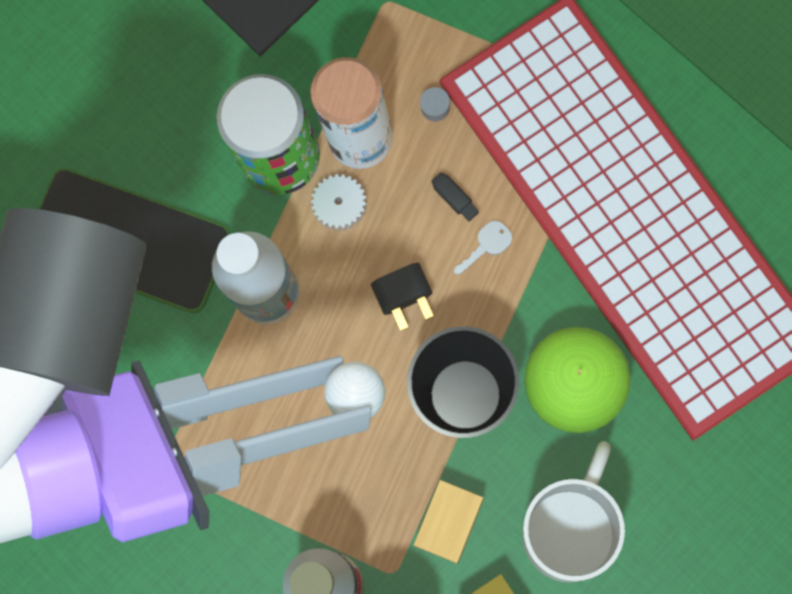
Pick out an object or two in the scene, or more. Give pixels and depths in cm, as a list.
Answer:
- mug (574, 526): 129.0 cm
- cup (462, 381): 131.6 cm

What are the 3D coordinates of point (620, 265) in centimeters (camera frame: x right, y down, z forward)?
(17.9, -2.5, 131.2)

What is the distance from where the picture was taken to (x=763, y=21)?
7.152ft

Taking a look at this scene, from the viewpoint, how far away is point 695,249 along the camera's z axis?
131.3 cm

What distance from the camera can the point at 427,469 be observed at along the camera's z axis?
1.309 meters

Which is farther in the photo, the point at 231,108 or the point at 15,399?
the point at 231,108

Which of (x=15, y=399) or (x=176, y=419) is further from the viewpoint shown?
(x=176, y=419)

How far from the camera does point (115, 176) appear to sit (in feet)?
4.499

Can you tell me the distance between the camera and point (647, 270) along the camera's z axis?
1.310 meters

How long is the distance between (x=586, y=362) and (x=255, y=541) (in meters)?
0.300

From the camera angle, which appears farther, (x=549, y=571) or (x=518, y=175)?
(x=518, y=175)

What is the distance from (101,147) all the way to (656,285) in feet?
1.552

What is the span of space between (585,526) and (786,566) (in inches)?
6.21

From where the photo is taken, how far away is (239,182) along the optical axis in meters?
1.363

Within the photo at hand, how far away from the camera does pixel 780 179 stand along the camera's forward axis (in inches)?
52.53

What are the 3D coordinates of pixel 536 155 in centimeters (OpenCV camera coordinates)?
(11.4, -11.4, 133.6)

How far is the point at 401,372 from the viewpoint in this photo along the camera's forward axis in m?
1.325

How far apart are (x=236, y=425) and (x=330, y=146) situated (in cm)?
23.7
